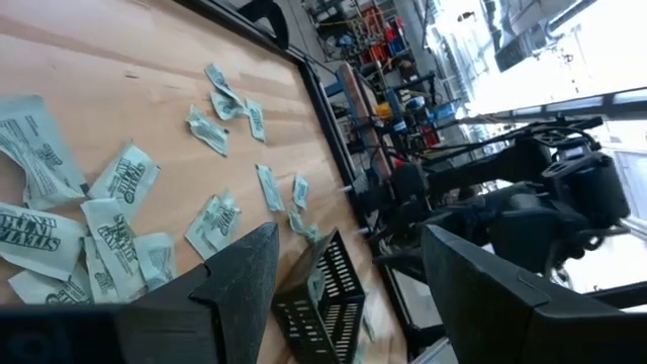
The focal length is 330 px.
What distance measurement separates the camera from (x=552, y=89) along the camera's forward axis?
3.409 m

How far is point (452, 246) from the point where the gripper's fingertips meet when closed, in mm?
32

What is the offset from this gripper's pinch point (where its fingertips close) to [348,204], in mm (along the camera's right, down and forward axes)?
(42, 27, 646)

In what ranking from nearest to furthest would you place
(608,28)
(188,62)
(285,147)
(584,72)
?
(188,62), (285,147), (608,28), (584,72)

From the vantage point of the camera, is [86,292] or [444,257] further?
[86,292]

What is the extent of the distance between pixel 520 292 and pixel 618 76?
3.639 meters

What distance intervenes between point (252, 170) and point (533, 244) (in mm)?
304

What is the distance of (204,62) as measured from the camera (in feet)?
1.270

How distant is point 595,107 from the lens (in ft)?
7.547

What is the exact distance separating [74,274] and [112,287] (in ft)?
0.073

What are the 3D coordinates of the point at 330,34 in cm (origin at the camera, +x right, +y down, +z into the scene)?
(5.5, -185.3, 403.2)

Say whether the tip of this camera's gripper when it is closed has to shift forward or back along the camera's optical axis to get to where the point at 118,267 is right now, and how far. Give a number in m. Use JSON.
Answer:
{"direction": "forward", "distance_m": 0.090}

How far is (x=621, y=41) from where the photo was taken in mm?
2570

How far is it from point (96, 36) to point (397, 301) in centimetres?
76.4

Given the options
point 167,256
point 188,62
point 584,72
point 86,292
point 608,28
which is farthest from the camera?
point 584,72

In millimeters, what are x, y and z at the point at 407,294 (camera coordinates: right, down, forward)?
(213, 284, 844)

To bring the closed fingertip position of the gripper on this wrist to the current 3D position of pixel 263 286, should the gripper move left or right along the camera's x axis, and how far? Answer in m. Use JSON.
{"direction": "left", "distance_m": 0.027}

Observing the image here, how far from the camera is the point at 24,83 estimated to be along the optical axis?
0.626 ft

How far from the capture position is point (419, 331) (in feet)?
2.646

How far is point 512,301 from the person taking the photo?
67 mm

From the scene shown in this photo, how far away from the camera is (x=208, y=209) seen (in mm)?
300

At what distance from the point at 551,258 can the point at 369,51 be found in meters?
4.047

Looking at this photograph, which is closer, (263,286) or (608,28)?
(263,286)

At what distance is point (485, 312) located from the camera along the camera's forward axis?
0.076m

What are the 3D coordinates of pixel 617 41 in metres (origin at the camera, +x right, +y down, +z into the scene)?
(2.338, -1.146, 2.602)

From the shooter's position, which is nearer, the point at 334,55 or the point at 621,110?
the point at 621,110

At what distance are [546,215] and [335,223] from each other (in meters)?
0.377
